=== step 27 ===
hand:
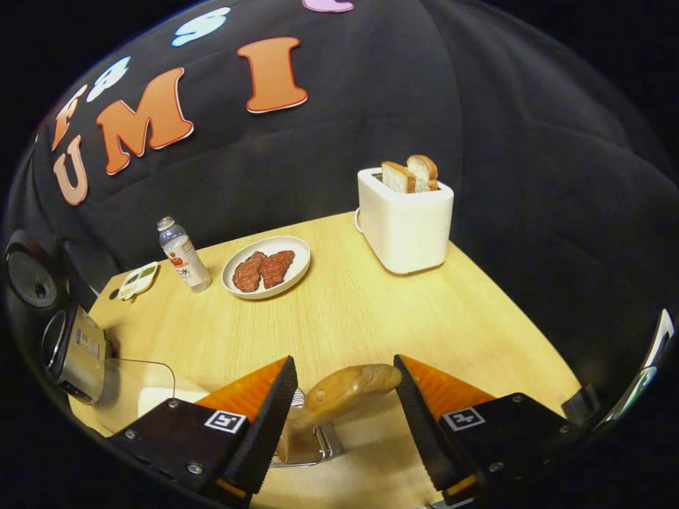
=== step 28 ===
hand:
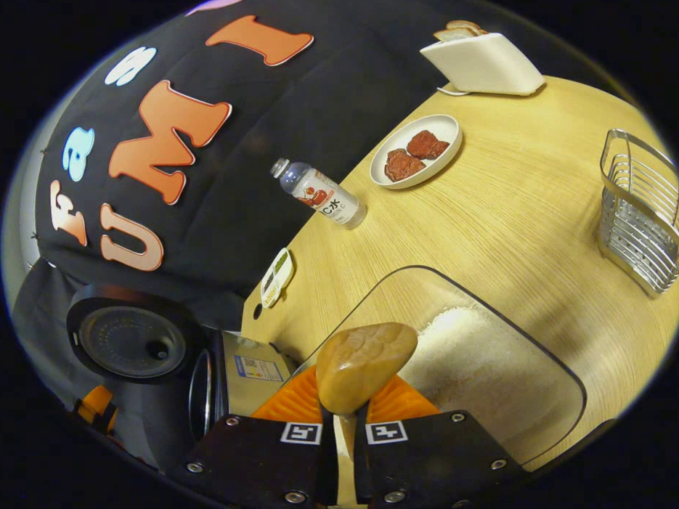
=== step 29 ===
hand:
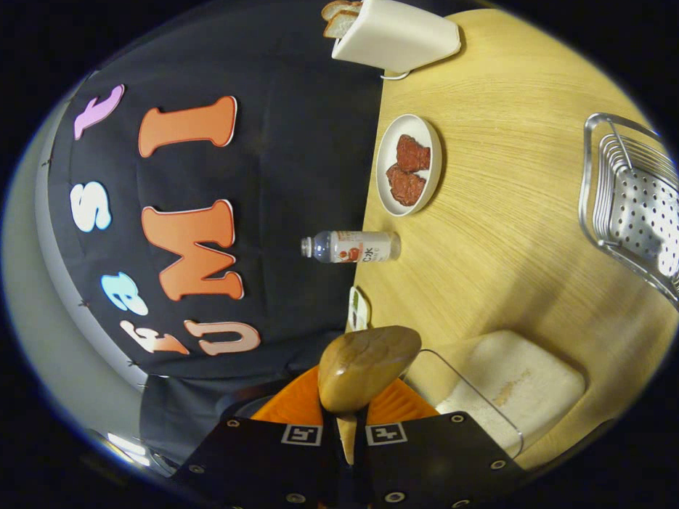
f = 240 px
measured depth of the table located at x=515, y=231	198 mm
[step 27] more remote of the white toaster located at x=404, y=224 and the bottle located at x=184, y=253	the bottle
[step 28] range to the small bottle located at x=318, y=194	369 mm
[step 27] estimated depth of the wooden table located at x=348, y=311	361 mm
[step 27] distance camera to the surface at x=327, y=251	520 mm
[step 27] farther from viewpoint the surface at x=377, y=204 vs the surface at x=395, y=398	the surface at x=377, y=204
